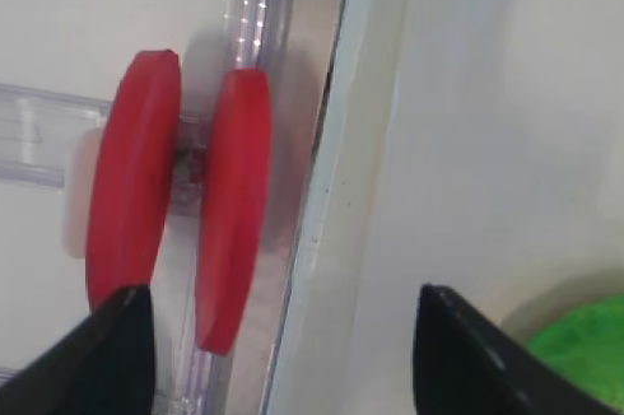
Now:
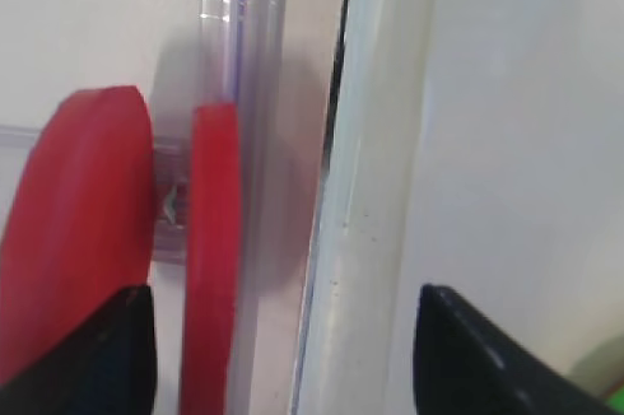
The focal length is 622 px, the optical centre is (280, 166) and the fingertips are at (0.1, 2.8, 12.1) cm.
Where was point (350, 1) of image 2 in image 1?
[345, 15]
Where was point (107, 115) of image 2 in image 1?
[163, 75]
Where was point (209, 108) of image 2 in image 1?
[244, 73]
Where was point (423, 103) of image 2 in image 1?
[395, 98]
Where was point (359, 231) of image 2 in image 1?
[338, 196]
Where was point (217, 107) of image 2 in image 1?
[251, 73]
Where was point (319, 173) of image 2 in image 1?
[310, 151]
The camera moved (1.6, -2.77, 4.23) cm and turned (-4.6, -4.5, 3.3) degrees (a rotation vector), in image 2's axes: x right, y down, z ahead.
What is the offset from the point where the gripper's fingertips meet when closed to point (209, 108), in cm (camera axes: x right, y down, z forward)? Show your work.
In image 1: (244, 73)
Lens distortion: small
Corrected for the turn = (244, 73) rotated by (4.6, 4.5, -3.3) degrees = (286, 22)
Shift in y = 22 − 108 = -86 px
Pixels from centre = 22 − 166 = -144 px
Depth = (focal length × move down − pixels from centre × move ahead) / shift = (622 × (-2.77) − (-144) × 4.23) / (-86) = (-1722.94 − (-609.12)) / (-86) = -1113.82 / (-86) = 13.0 cm
Right of the camera = (x − centre x) × depth / focal length = (209 − 280) × 13.0 / 622 = -1.5 cm
Down from the camera = (y − centre y) × depth / focal length = (108 − 166) × 13.0 / 622 = -1.2 cm
Offset = (right, down, depth) − fingertips = (-1.5, -1.2, 13.0) − (0.1, 2.8, 12.1) = (-1.6, -4.0, 0.9) cm
Between the fingers? no
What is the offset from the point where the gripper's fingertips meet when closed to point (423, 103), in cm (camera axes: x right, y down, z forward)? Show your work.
In image 1: (395, 98)
Lens distortion: small
Corrected for the turn = (395, 98) rotated by (4.6, 4.5, -3.3) degrees = (442, 37)
Shift in y = 37 − 103 = -66 px
Pixels from centre = 37 − 166 = -129 px
Depth = (focal length × move down − pixels from centre × move ahead) / shift = (622 × (-2.77) − (-129) × 4.23) / (-66) = (-1722.94 − (-545.67)) / (-66) = -1177.27 / (-66) = 17.8 cm
Right of the camera = (x − centre x) × depth / focal length = (423 − 280) × 17.8 / 622 = 4.1 cm
Down from the camera = (y − centre y) × depth / focal length = (103 − 166) × 17.8 / 622 = -1.8 cm
Offset = (right, down, depth) − fingertips = (4.1, -1.8, 17.8) − (0.1, 2.8, 12.1) = (4.0, -4.6, 5.7) cm
Between the fingers? no
